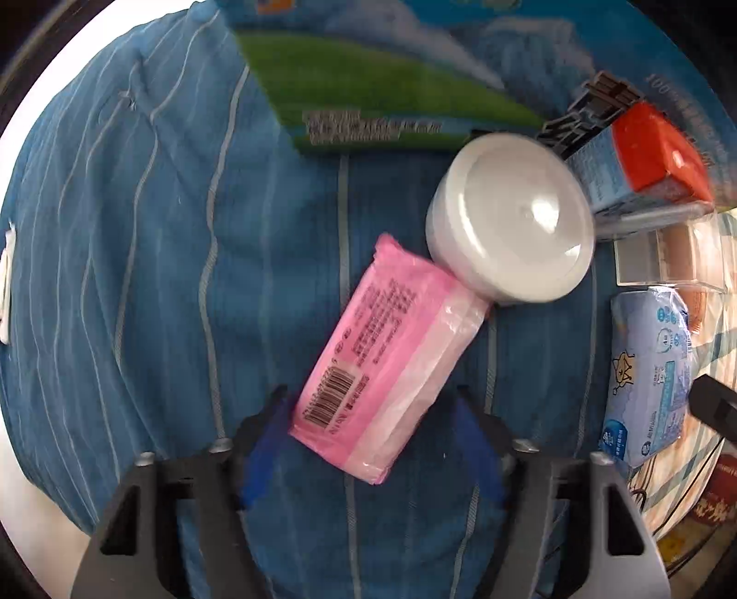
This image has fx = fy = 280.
gripper opening for the pink wipes pack at (387, 360): 4.7 cm
the pink wipes pack at (387, 360) z-depth: 10.4 cm
